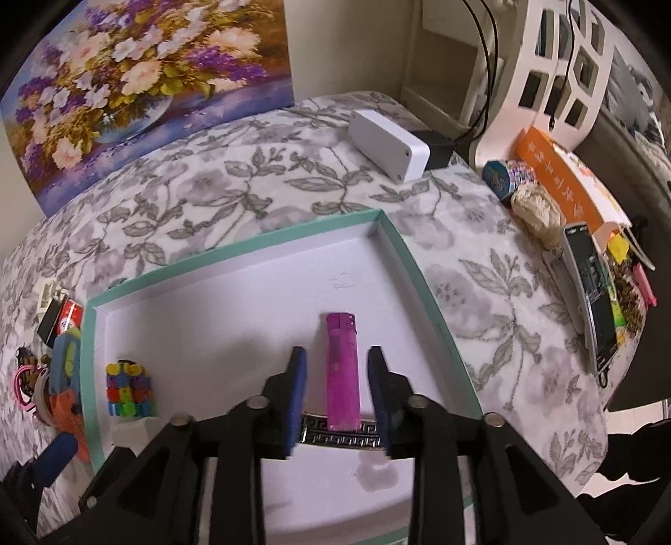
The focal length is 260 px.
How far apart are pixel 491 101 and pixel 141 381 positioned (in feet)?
1.46

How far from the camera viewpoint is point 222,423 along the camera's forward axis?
0.226 feet

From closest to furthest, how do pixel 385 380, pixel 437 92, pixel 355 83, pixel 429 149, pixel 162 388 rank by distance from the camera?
pixel 385 380 → pixel 162 388 → pixel 429 149 → pixel 355 83 → pixel 437 92

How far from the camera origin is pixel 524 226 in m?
0.24

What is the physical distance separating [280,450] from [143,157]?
0.48m

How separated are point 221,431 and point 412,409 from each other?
61 millimetres

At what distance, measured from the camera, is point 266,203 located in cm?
24.2

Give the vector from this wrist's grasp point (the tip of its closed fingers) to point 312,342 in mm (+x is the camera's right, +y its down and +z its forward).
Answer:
(-17, 2, 50)

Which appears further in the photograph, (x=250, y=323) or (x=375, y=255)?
(x=375, y=255)

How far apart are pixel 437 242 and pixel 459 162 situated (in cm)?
16.4

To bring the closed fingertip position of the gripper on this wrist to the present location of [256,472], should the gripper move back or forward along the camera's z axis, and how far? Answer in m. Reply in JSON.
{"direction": "back", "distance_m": 0.079}

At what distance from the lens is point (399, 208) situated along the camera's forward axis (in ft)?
0.80

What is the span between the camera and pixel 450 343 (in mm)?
155

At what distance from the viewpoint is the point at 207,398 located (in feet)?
0.52

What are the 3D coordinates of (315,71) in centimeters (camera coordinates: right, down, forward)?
(-3.6, -40.9, 35.6)

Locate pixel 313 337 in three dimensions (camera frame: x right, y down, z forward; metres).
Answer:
(-0.015, 0.035, 0.181)

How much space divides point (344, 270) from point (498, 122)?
0.28 meters

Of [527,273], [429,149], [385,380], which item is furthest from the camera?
[429,149]

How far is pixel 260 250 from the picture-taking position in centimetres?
19.7

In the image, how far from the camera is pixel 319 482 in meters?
0.13

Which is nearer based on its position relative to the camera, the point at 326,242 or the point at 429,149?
the point at 326,242

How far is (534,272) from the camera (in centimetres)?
21.3

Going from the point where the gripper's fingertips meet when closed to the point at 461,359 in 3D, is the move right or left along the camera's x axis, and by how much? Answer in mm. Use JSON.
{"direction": "right", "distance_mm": 80}

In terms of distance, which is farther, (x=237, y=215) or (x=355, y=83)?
(x=355, y=83)

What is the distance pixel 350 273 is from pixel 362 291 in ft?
0.06

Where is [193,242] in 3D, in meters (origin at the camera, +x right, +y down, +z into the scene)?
(-0.136, -0.045, 0.221)

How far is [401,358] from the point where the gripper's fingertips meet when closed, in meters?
0.07
